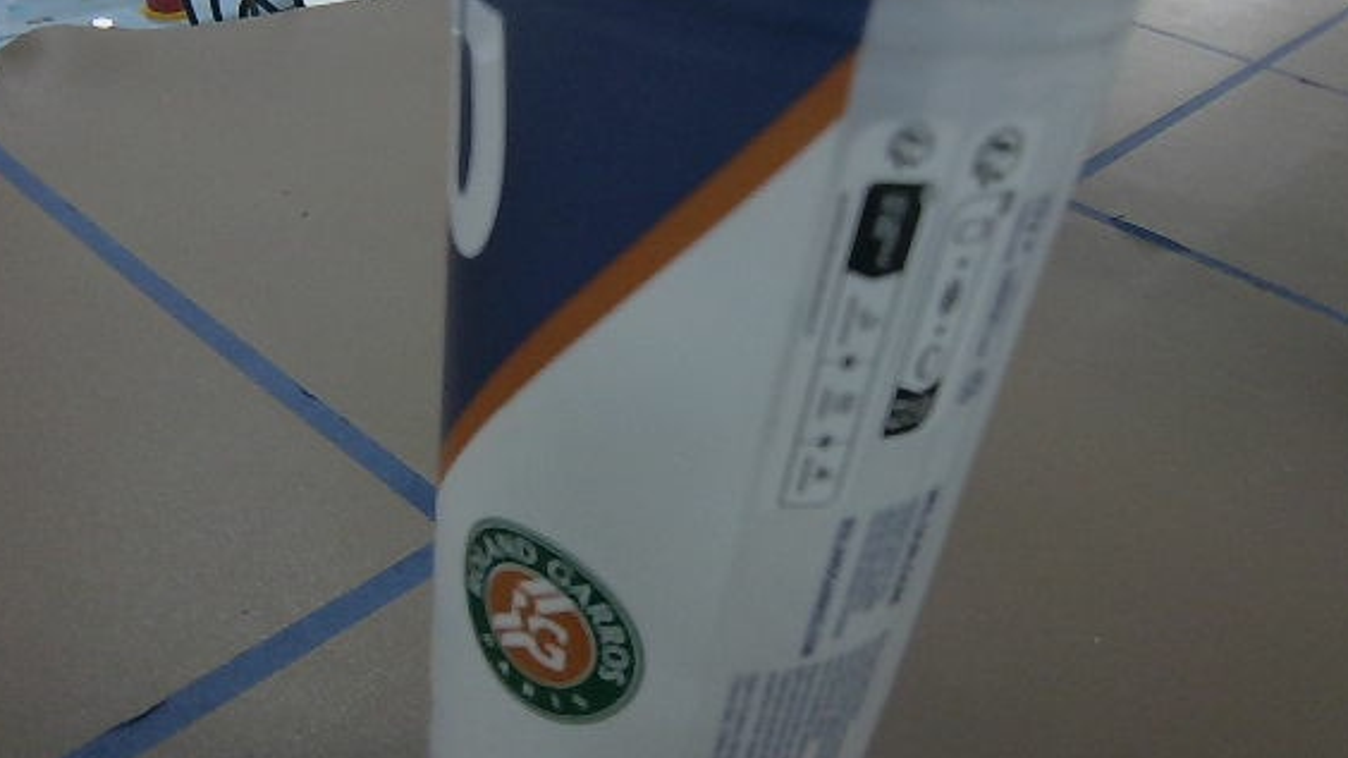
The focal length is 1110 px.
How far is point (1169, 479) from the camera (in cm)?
38.7
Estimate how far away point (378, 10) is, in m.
0.671
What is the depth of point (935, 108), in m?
0.095
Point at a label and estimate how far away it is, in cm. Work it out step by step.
Pixel: (555, 637)
Edges: (471, 535), (615, 711)
Apparent span = √((615 - 471)² + (711 - 535)²) = 227 px
Real span ≈ 2.9 cm
Distance from the camera = focal length · real span / apparent span = 1110 · 2.9 / 227 = 14.2 cm
